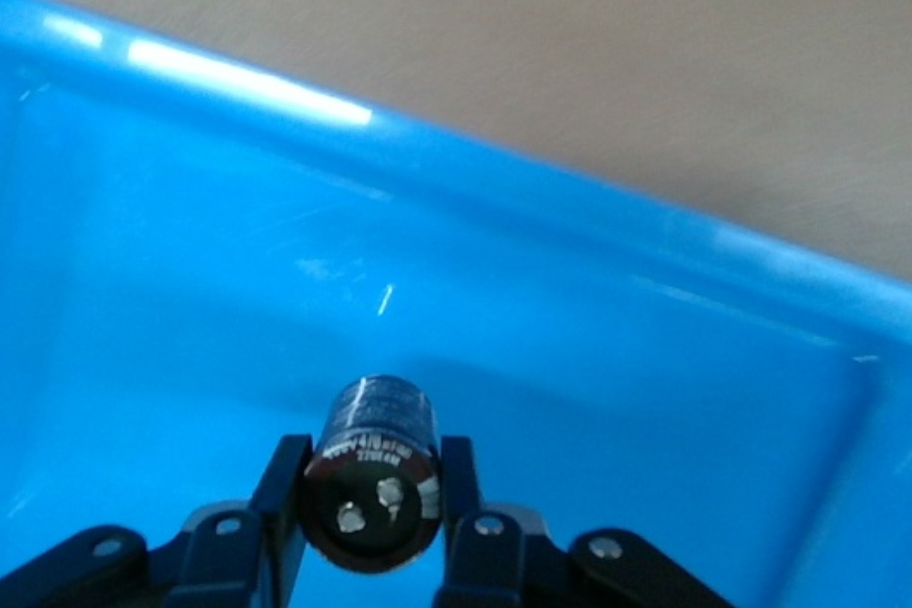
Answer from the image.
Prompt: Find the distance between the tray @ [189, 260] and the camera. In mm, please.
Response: Roughly 211 mm.

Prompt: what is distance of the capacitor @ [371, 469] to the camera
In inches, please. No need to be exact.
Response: Roughly 5 in.

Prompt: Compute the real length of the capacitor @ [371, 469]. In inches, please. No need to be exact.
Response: Roughly 2 in.

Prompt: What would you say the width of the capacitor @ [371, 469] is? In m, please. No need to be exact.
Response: Roughly 0.03 m.

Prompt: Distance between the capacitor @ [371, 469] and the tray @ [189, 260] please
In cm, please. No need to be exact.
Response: Roughly 11 cm.

